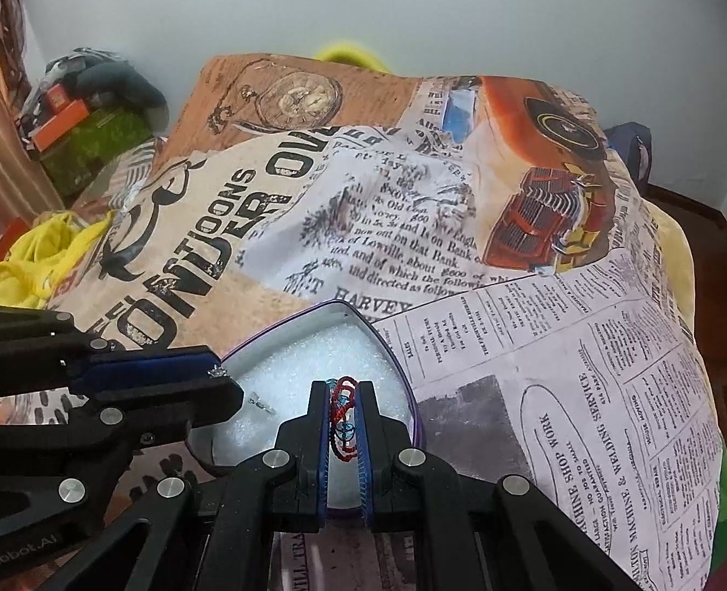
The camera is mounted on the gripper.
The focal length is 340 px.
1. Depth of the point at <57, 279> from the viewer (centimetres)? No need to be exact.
36 cm
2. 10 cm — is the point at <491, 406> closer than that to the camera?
nope
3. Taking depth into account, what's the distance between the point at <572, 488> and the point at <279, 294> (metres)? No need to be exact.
0.20 m
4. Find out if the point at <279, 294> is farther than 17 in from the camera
nope
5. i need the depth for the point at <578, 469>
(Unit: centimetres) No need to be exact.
12 cm
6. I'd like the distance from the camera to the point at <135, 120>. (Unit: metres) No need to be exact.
1.21 m
